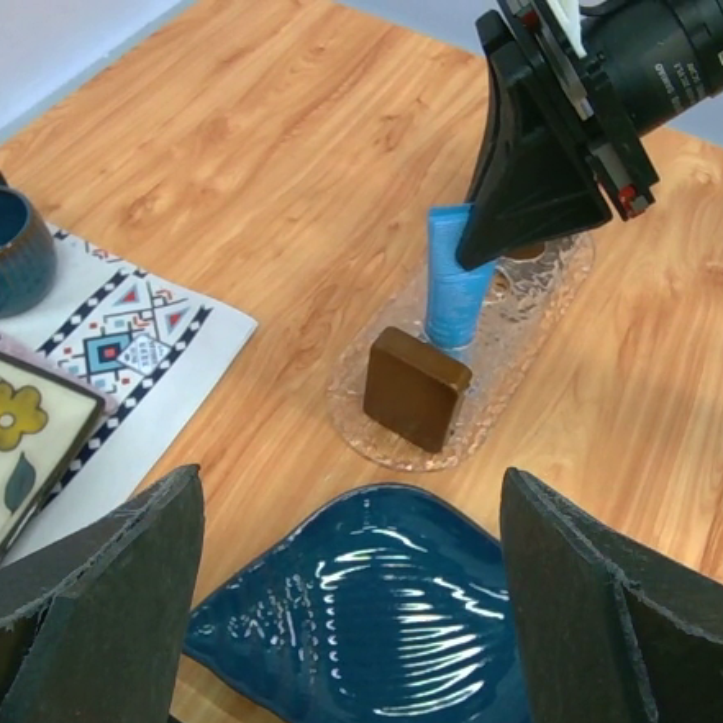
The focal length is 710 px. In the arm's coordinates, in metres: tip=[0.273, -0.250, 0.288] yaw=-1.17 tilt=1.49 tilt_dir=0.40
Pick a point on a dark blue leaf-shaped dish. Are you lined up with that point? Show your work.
Dark blue leaf-shaped dish: at (356, 632)
Going straight down, the gripper lands at: (347, 716)
Gap right in the image: about 0.005 m
Gap up in the image: about 0.043 m
Image right, in the arm's axes = (cos(yaw), sin(yaw)) = (cos(-1.17), sin(-1.17)) = (0.390, -0.921)
Image up, in the arm's axes = (-sin(yaw), cos(yaw)) = (0.921, 0.390)
Move = gap right * image right + gap up * image up = 0.005 * (0.390, -0.921) + 0.043 * (0.921, 0.390) = (0.042, 0.012) m
Goal = tip + move = (0.273, -0.250) + (0.042, 0.012) = (0.315, -0.238) m
Length of the move = sqrt(0.042^2 + 0.012^2) = 0.044 m
Lined up (within 0.02 m)? 0.044 >= 0.02, so no
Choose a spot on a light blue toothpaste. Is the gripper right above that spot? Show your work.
Light blue toothpaste: at (458, 286)
Going straight down, the gripper lands at: (347, 716)
Gap right in the image: about 0.059 m
Gap up in the image: about 0.203 m
Image right, in the arm's axes = (cos(yaw), sin(yaw)) = (cos(-1.17), sin(-1.17)) = (0.390, -0.921)
Image up, in the arm's axes = (-sin(yaw), cos(yaw)) = (0.921, 0.390)
Move = gap right * image right + gap up * image up = 0.059 * (0.390, -0.921) + 0.203 * (0.921, 0.390) = (0.210, 0.025) m
Goal = tip + move = (0.273, -0.250) + (0.210, 0.025) = (0.483, -0.225) m
Length of the move = sqrt(0.210^2 + 0.025^2) = 0.211 m
Lined up (within 0.02 m)? 0.211 >= 0.02, so no
